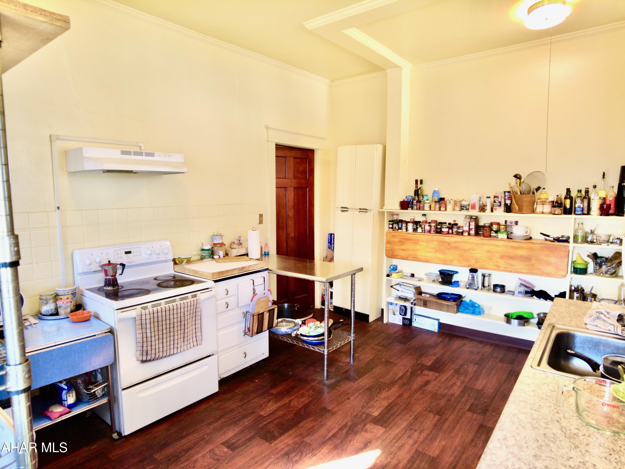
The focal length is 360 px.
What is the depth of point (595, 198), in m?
3.216
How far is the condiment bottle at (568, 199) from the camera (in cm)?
334.4
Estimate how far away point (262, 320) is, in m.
3.330
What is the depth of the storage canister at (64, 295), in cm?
262.2
